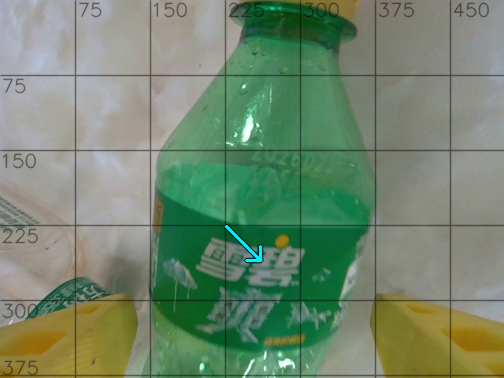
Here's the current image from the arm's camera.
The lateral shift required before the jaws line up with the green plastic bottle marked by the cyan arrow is 0.001 metres to the right.
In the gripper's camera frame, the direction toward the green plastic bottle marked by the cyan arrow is up.
